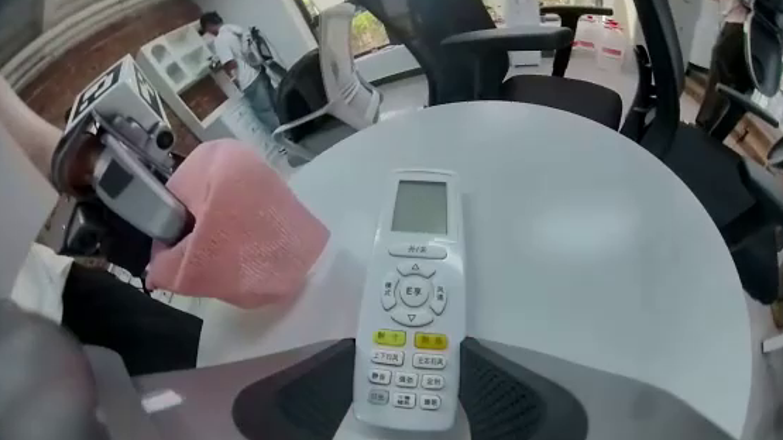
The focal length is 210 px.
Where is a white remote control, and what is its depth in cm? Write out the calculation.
Pixel: (409, 334)
Opposite edges: (364, 294), (464, 304)
Apparent size = √((464 - 364)² + (304 - 294)²) = 100 px
Real size ≈ 4.8 cm
Distance from the camera = focal length × real size / apparent size = 210 × 4.8 / 100 = 10.1 cm
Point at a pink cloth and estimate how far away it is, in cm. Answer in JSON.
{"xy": [253, 244], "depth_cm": 11.0}
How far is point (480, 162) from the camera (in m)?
0.173
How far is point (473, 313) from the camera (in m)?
0.116
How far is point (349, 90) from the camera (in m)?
0.769
